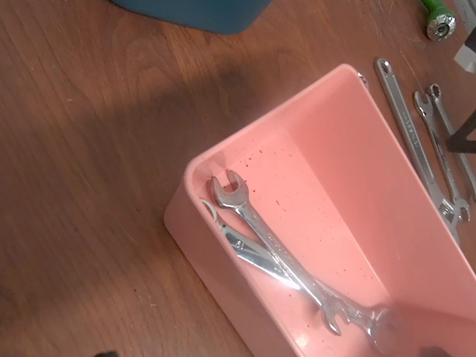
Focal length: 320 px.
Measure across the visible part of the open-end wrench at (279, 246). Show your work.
True size ≈ 14.4 cm
Edge pixels: (230, 191), (346, 321)
Size in pixels = sqrt((346 - 230)^2 + (321 - 191)^2) = 174 px
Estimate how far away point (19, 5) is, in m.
0.198
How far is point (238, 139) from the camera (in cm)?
16.6
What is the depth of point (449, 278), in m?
0.257
